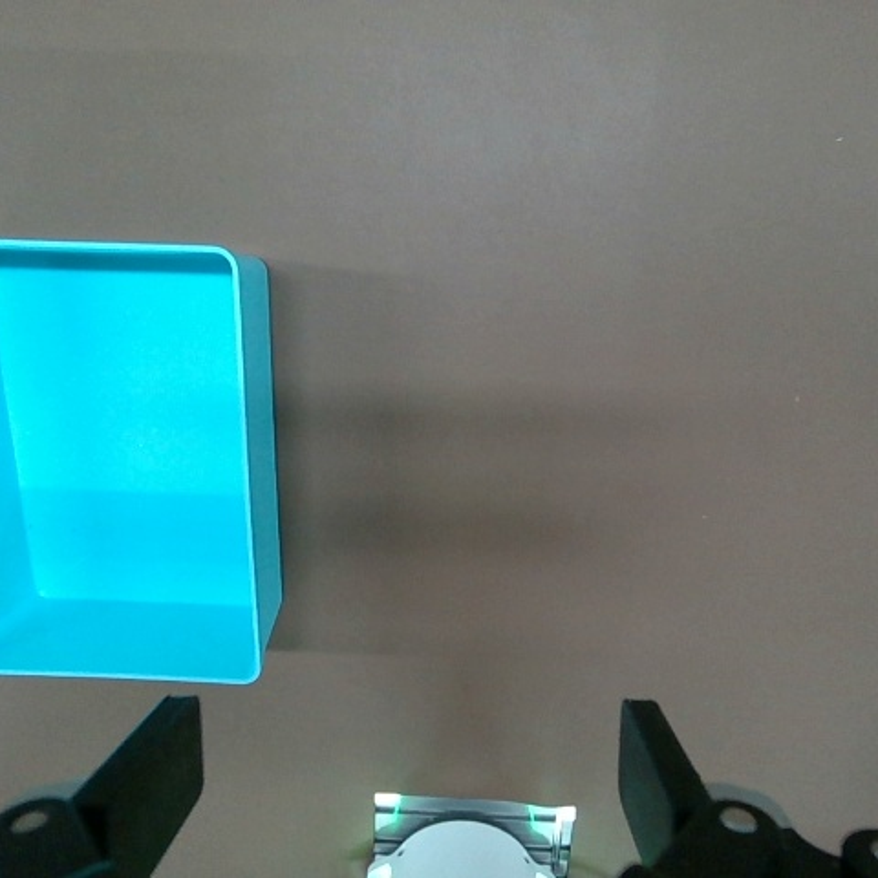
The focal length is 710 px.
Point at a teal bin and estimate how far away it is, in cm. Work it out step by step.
Location: (81, 385)
Opposite edges: (74, 244), (74, 675)
Span in pixels = 675 - 244 = 431 px
Real span ≈ 32.7 cm
Distance from the camera = focal length * real span / span in pixels = 710 * 32.7 / 431 = 53.9 cm
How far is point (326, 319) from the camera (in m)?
0.545
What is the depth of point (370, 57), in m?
0.492
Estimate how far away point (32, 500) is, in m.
0.593
